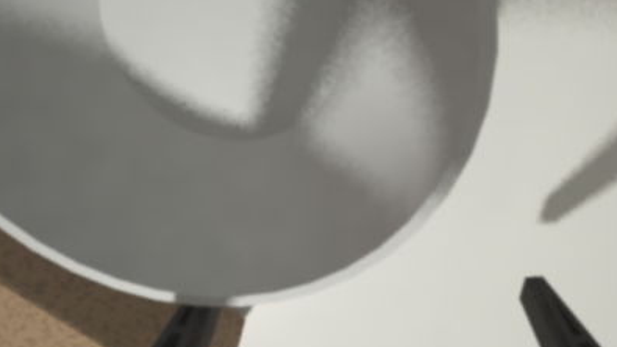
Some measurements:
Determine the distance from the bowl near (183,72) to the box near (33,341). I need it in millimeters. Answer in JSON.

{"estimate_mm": 79}

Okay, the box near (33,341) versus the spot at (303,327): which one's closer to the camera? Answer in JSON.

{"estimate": "box near (33,341)"}

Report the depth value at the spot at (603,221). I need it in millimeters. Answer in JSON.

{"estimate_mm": 136}

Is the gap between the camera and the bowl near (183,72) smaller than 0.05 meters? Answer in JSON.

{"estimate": false}

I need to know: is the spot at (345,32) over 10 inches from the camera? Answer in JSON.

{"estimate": false}

